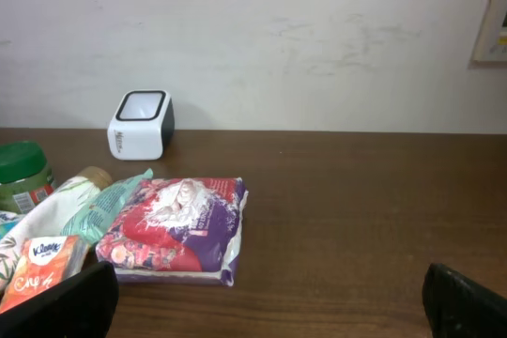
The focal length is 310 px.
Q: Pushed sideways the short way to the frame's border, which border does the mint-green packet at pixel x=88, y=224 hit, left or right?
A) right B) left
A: B) left
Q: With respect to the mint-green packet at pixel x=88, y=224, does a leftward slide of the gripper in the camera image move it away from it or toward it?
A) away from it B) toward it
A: B) toward it
